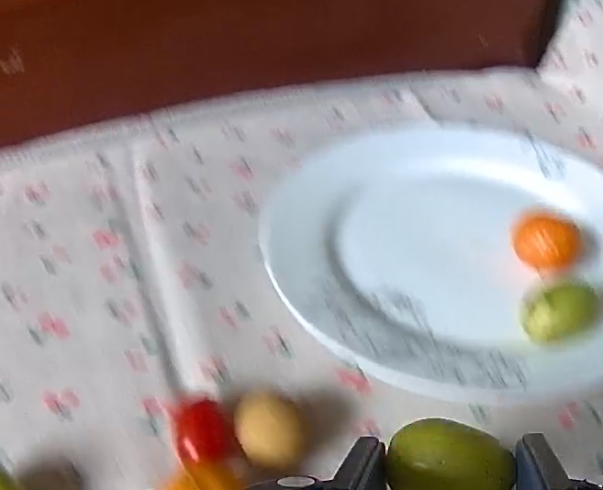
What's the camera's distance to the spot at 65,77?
38.3 centimeters.

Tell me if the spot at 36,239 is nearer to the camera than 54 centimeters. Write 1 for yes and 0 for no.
1

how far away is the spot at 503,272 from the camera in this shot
31.8 centimeters.

